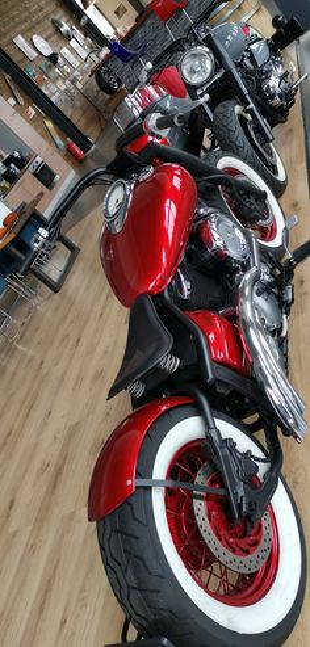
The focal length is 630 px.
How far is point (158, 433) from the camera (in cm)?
167.8
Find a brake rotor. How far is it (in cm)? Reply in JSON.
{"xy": [230, 533], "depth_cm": 169.1}
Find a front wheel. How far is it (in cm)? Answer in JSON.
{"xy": [202, 547], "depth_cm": 171.6}
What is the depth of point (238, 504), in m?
1.628
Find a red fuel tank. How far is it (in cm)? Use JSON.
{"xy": [150, 234], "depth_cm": 190.9}
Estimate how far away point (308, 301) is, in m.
2.675
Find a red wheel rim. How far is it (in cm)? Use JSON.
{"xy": [197, 546], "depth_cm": 170.5}
